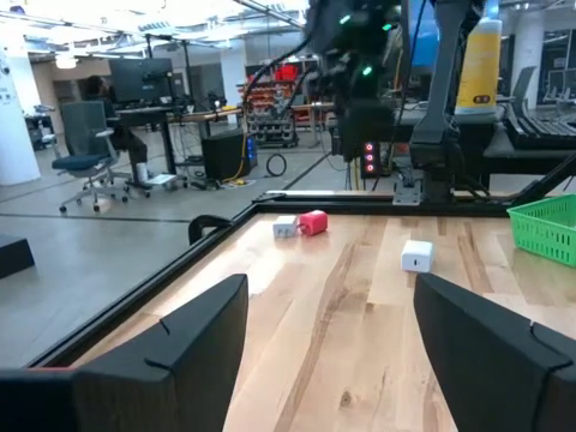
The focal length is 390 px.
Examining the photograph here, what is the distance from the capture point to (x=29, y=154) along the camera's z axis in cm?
503.8

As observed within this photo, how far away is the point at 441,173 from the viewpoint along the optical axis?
0.711 metres

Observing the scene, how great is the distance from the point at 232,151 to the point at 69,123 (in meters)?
1.741

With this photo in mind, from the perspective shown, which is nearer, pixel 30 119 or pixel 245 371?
pixel 245 371

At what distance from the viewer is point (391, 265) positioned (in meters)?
0.541

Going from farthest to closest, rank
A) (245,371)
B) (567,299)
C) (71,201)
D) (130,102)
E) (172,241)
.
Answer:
(71,201), (130,102), (172,241), (567,299), (245,371)

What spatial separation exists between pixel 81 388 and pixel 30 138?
608.6 centimetres

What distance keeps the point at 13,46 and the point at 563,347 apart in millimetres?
6334

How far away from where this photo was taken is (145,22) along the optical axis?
4.694 meters

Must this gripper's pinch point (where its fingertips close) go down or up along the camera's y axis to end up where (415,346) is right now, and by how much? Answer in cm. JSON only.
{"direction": "down", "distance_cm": 10.7}

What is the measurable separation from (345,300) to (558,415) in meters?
0.418

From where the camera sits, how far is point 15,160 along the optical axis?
497.9 centimetres

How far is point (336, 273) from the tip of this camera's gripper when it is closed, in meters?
0.434

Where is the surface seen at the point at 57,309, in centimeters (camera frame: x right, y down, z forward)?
(-132.2, 53.3, 224.1)

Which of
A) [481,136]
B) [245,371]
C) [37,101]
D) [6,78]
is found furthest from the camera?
[37,101]

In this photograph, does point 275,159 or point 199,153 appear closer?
point 199,153

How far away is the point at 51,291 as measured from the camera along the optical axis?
246.6 cm

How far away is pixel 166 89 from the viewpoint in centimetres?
401.3

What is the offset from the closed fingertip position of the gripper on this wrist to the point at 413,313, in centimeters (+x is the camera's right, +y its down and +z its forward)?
(12.6, 8.9, 31.7)

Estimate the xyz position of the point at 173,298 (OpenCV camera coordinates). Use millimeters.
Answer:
(-149, 107, 508)

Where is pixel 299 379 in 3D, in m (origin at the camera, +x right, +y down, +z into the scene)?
(0.010, 0.146, 0.344)

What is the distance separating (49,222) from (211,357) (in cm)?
440.5

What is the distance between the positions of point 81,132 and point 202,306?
4.013 meters

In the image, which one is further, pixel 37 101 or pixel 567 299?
pixel 37 101

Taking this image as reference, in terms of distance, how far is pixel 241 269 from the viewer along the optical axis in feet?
1.887

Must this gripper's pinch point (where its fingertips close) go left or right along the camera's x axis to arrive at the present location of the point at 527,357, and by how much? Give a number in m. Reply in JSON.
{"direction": "right", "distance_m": 0.025}

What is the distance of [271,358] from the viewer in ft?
1.236
